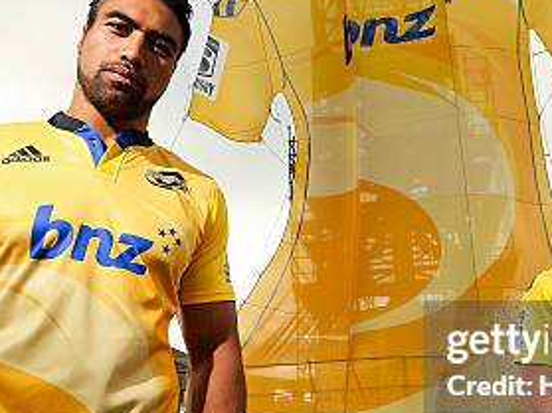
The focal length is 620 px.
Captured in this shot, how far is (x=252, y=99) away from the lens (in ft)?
32.4

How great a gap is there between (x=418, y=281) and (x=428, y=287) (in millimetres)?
156

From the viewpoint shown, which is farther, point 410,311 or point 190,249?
point 410,311

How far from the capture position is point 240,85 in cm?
991

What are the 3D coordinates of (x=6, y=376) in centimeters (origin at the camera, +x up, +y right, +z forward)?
(-43, -67, 159)

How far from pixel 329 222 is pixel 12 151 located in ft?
24.4

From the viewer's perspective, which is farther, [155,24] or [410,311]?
[410,311]

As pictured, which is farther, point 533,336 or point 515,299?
point 515,299

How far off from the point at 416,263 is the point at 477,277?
847 millimetres

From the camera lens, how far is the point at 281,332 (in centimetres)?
859

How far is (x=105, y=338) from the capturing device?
1.66 metres

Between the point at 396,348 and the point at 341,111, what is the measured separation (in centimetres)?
370

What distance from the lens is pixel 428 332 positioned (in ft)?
26.9

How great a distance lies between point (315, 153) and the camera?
31.2ft

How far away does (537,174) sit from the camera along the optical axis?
883 centimetres

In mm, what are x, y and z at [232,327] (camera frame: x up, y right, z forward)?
(-414, -146, 2119)

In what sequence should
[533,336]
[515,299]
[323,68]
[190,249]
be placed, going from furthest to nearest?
[323,68], [515,299], [533,336], [190,249]

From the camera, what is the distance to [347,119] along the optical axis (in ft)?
31.2

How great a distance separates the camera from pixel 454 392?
7.87 meters

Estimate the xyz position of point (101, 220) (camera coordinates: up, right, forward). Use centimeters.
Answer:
(-4, -49, 180)

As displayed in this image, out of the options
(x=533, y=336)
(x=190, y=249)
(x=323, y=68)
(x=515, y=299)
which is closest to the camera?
(x=190, y=249)

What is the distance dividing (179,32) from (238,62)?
8.01 metres

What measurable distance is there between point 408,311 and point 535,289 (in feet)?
19.6
